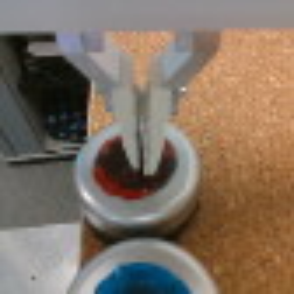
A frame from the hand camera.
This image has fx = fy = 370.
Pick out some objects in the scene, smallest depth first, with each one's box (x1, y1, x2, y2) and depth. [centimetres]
1. round silver metal container: [66, 238, 217, 294]; 15.7 cm
2. round silver metal container: [74, 122, 200, 238]; 18.1 cm

